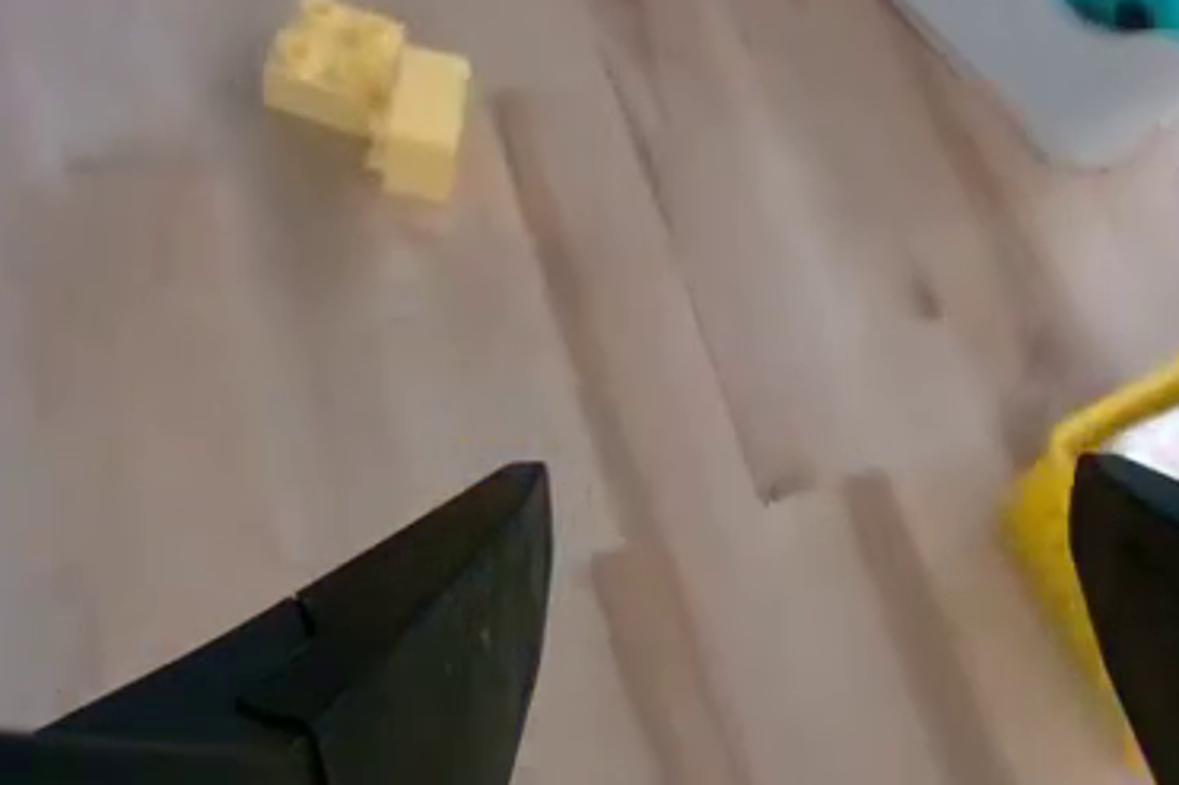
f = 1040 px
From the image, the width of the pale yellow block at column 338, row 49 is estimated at 33 millimeters.
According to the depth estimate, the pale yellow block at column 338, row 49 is 303 millimeters from the camera.
